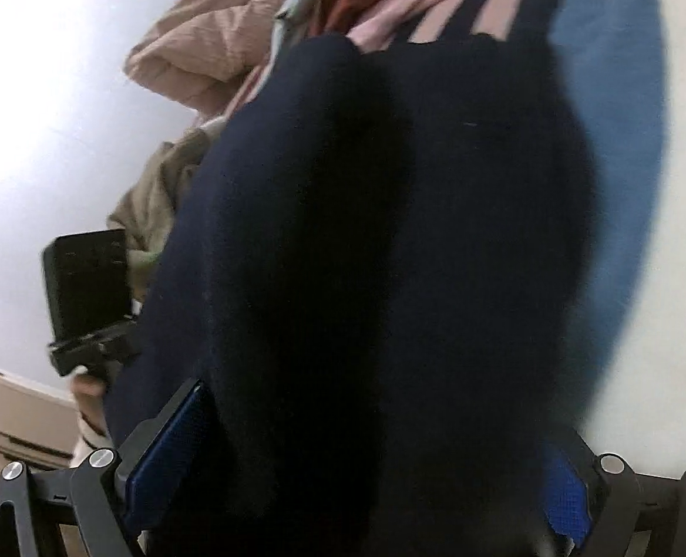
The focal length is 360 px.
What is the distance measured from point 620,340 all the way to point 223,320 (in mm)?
114

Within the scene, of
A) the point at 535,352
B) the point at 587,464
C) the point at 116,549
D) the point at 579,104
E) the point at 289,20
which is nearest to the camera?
the point at 116,549

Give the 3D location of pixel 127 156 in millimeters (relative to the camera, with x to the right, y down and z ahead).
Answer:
(-1420, -807, 1983)

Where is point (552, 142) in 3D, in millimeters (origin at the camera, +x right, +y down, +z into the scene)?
(74, -49, 106)

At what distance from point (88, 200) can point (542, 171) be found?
8.249 feet

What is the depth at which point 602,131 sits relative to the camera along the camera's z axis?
10.4 centimetres

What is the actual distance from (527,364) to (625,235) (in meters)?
0.055

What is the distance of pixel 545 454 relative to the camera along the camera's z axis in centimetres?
7.5

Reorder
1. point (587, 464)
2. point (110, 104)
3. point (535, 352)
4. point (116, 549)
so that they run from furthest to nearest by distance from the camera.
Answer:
point (110, 104)
point (535, 352)
point (587, 464)
point (116, 549)

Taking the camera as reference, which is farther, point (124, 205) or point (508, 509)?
point (124, 205)

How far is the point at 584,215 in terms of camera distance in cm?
10.1

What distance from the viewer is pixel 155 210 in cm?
39.0

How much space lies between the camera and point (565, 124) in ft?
0.371

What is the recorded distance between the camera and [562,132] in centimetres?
11.1

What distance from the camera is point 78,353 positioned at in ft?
0.594

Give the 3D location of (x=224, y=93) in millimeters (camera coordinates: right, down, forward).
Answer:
(-277, -430, 733)

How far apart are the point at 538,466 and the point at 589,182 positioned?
0.095 meters

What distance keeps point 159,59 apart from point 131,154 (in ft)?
5.798

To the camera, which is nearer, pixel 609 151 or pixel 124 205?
pixel 609 151

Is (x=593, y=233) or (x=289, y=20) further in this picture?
(x=289, y=20)

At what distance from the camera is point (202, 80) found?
2.206 feet

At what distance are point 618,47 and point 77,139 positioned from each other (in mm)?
2614

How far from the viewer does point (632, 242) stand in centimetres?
8.6
